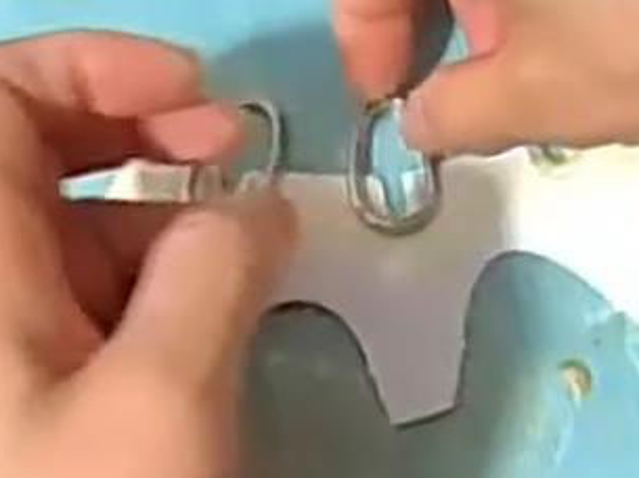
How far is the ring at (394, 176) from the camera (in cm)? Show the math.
Opposite edges: (393, 97), (394, 237)
Actual size ≈ 3.2 cm
Size in pixels = sqrt((394 - 393)^2 + (237 - 97)^2) = 140 px
Focal length ≈ 1610 px
Depth = focal length * actual size / size in pixels = 1610 * 3.2 / 140 = 36.8 cm
